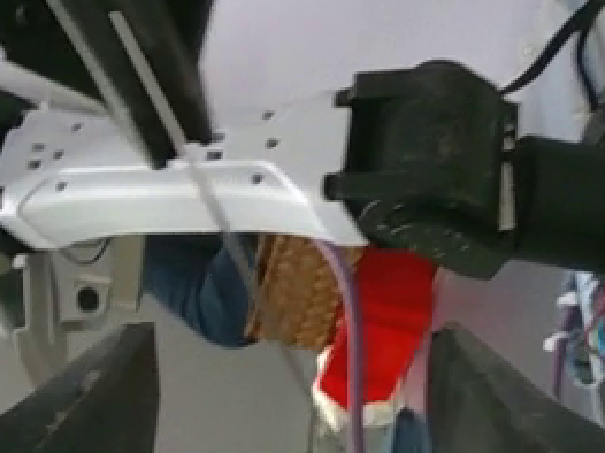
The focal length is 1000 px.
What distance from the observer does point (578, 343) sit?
545 millimetres

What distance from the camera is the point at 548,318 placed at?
0.611 m

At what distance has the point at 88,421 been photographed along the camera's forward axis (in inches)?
3.99

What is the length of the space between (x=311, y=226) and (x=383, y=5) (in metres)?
0.352

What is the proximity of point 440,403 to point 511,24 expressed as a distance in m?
0.685

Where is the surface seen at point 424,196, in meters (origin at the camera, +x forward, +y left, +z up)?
(0.438, -0.053, 0.013)

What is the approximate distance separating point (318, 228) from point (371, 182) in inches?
1.68

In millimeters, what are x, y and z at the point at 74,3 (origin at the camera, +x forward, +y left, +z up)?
(157, 36, 35)

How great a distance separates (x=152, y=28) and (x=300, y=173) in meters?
0.307

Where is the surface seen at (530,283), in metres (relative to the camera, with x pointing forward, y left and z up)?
(0.661, -0.150, -0.038)

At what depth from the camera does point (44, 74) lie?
202 mm

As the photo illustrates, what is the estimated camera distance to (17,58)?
0.690 ft

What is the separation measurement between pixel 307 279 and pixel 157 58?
2.608ft

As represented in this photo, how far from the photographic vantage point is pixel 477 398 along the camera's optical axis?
0.108m

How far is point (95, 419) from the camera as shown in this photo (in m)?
0.104

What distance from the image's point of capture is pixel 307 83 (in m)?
0.833

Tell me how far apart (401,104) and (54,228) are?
19.7 centimetres

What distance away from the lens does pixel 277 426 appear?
93.05 inches
